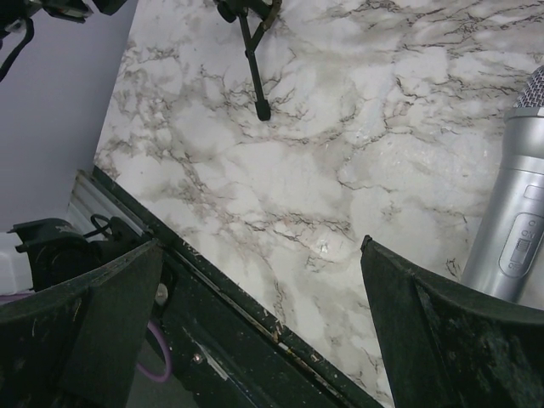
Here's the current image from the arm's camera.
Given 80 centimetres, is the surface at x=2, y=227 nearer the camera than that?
Yes
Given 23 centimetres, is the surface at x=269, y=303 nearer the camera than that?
No
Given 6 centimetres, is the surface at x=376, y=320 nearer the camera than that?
No
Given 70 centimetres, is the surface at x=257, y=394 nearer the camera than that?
Yes
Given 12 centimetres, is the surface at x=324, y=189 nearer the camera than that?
No
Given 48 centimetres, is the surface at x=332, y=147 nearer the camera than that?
Yes
